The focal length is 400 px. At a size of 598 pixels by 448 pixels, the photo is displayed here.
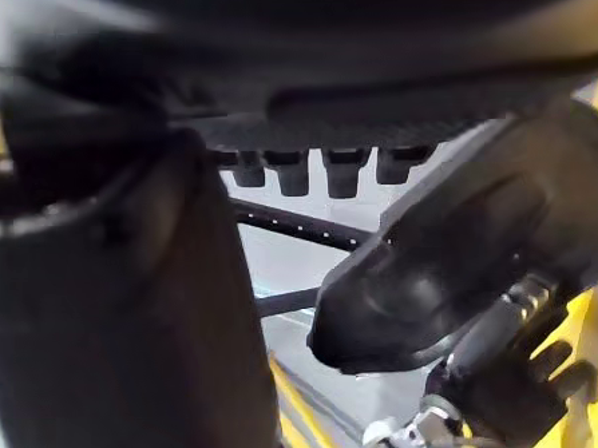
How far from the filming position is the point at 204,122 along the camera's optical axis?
62mm

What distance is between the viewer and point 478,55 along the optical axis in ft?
0.185

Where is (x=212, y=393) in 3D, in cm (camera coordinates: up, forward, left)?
(-2.7, 6.2, 1.4)

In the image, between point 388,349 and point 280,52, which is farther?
point 388,349

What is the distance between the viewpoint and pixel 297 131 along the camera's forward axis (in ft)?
0.232

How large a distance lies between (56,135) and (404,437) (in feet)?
0.892

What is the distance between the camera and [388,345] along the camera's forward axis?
32.8 cm

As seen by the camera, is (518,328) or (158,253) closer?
(158,253)

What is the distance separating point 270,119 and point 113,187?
0.089ft

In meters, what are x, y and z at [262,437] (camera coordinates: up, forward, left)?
(-0.040, 0.074, 0.007)

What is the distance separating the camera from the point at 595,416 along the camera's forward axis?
28.1 centimetres

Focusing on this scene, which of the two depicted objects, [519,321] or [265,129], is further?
[519,321]

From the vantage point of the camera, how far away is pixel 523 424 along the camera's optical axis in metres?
0.271

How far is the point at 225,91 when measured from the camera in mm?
57

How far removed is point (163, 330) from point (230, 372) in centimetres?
1.6

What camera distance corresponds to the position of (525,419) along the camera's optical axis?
0.272 metres

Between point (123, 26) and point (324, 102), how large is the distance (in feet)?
0.096
